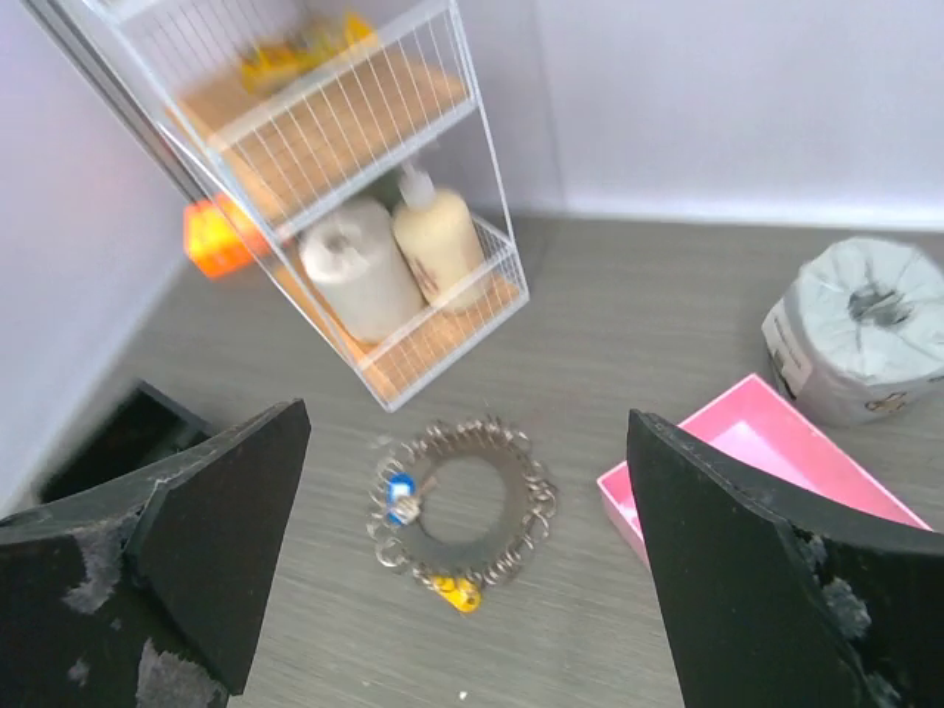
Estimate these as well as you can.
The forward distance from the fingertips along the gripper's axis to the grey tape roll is 0.18 m.
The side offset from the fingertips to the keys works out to 0.07 m to the left.
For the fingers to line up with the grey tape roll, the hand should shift 0.27 m to the right.
